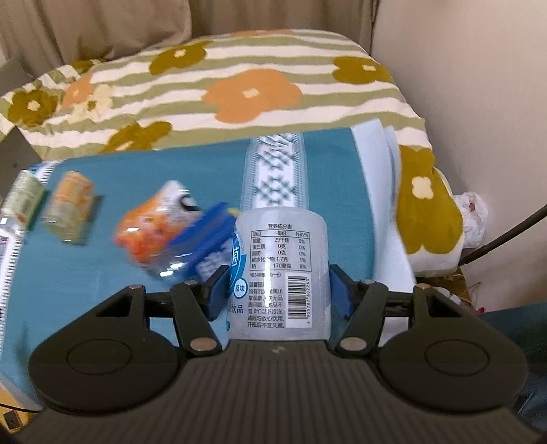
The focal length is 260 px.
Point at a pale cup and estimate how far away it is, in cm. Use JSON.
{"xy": [280, 270], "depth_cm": 11.3}
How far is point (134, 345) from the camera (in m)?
0.050
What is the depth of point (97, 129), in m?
0.693
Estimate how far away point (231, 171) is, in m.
0.310
